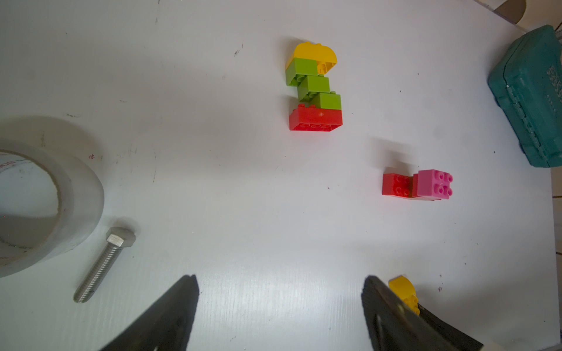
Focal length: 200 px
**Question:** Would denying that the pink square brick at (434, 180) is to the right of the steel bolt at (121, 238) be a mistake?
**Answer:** yes

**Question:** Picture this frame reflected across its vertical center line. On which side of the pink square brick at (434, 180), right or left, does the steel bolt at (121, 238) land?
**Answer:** right

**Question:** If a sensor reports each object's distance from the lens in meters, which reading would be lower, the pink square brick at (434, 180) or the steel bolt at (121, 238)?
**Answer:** the steel bolt

